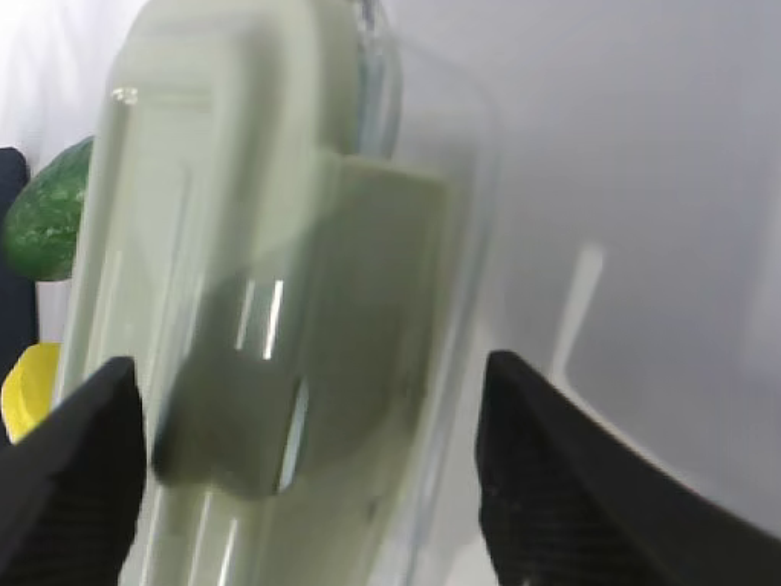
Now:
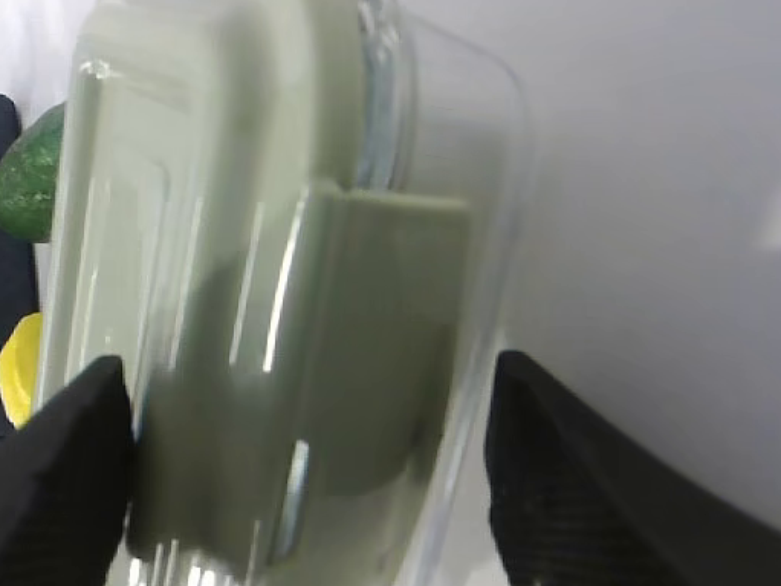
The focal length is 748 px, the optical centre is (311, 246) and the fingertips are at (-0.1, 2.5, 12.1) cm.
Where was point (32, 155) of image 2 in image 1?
[48, 191]
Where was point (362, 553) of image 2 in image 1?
[355, 499]
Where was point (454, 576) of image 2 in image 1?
[441, 560]
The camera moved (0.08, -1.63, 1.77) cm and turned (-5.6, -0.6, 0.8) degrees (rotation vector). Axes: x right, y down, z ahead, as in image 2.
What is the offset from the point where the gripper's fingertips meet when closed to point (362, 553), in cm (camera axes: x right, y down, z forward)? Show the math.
In image 1: (355, 499)
Lens distortion: small
With the camera's turn undone = (355, 499) rotated by (5.6, 0.6, -0.8) degrees = (364, 419)
Shift in y = 419 - 553 = -134 px
Pixels from centre = 419 - 246 = 173 px
Depth = (focal length * move down - pixels from centre * move ahead) / shift = (748 * (-1.63) - 173 * 1.77) / (-134) = (-1219.24 - 306.21) / (-134) = -1525.45 / (-134) = 11.4 cm
Right of the camera = (x - centre x) * depth / focal length = (362 - 311) * 11.4 / 748 = 0.8 cm
Down from the camera = (y - centre y) * depth / focal length = (553 - 246) * 11.4 / 748 = 4.7 cm
From the fingertips = (right, down, depth) - fingertips = (0.8, 4.7, 11.4) - (-0.1, 2.5, 12.1) = (0.9, 2.2, -0.7) cm
Between the fingers? maybe
